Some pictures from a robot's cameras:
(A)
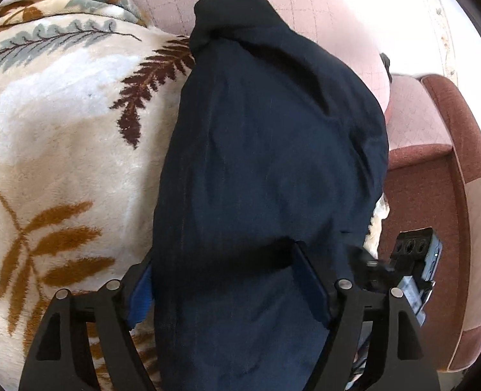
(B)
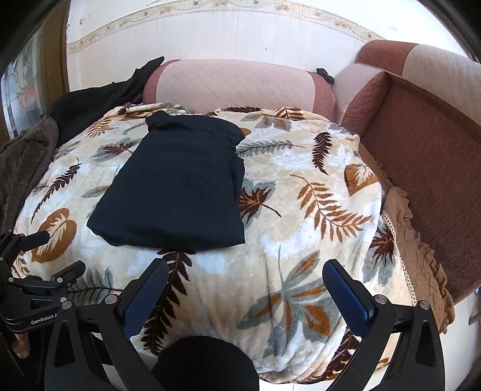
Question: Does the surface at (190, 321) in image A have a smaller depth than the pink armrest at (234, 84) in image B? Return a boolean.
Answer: true

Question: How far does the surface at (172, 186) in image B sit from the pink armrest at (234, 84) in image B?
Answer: 22.6 inches

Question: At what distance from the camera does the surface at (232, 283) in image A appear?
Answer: 4.2 inches

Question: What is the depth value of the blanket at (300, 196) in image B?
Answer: 12.9 inches

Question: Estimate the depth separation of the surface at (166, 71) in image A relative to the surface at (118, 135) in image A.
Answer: 1.2 inches

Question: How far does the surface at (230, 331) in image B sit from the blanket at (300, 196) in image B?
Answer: 10.0 inches

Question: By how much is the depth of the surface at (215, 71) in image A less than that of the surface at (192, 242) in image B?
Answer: 4.0 inches

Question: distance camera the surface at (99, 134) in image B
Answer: 17.7 inches

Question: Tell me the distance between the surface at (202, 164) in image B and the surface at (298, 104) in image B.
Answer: 22.9 inches

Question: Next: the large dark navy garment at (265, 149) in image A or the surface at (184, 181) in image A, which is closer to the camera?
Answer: the surface at (184, 181) in image A

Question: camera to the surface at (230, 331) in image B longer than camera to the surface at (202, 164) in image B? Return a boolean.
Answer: false

